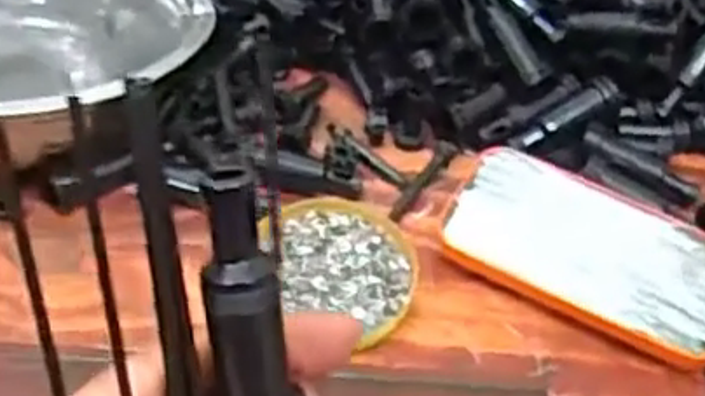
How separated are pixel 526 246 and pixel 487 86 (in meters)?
0.117

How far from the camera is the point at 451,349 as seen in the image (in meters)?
0.501

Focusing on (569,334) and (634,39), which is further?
(634,39)

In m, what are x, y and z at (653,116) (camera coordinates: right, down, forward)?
(0.169, -0.046, 0.594)

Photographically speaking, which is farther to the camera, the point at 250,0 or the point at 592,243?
the point at 250,0

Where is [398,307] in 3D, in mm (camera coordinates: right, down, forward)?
(22, 52, 508)

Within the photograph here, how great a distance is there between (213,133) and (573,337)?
213 millimetres

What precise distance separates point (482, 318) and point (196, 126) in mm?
181

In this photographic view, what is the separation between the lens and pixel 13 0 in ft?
1.901

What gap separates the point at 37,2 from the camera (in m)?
0.582

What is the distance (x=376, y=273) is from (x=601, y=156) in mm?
140

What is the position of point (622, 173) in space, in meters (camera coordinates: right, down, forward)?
(0.142, -0.013, 0.556)

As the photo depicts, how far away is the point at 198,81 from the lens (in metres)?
0.586

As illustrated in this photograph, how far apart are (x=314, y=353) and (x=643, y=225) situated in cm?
31.1

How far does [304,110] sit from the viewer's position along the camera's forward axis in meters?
0.581

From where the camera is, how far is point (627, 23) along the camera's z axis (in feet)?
1.955

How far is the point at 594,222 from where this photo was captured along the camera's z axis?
1.749 ft

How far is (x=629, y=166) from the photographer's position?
0.561 metres

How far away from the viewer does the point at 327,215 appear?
1.779 ft
